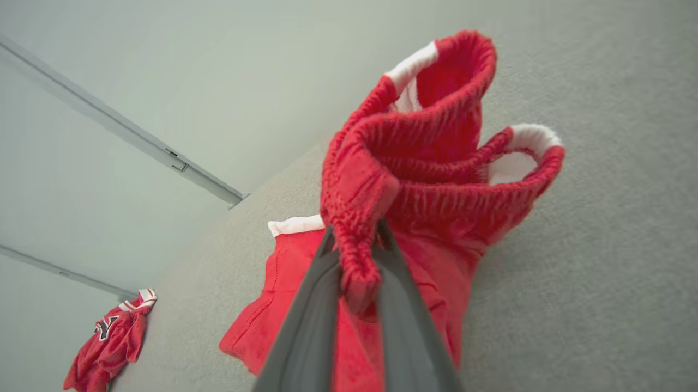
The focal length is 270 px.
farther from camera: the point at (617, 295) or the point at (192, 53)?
The point at (192, 53).
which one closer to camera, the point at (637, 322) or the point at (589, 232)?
The point at (637, 322).
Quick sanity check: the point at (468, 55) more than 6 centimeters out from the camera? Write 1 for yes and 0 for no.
1
